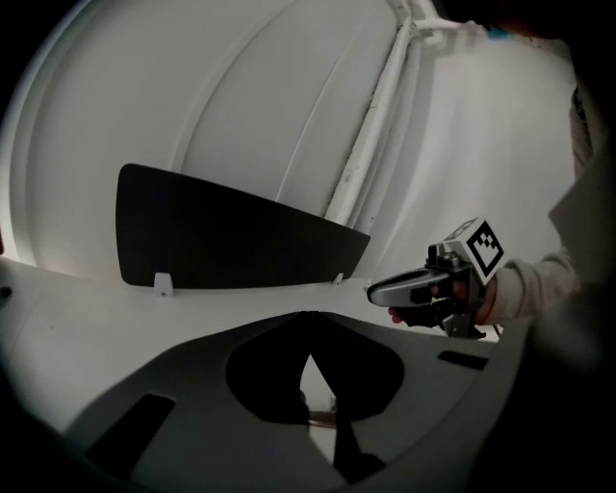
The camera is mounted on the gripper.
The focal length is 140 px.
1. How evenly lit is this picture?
It is unevenly lit, with pale surfaces in the middle and very dark areas around the edges.
2. Depth of the black panel at (222, 242) from the viewer, in inches? Roughly is fine. Just the number.
11
3. I want to know how far the black panel at (222, 242) is from pixel (317, 243). In inches, please. Roughly is fine. Just the number.
11
4. Pixel (316, 135) is how far from the camera, in inches? Roughly is fine. Just the number.
17
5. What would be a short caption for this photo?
Hand holding a gripper device near white panels
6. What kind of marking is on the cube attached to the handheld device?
A black-and-white square marker pattern
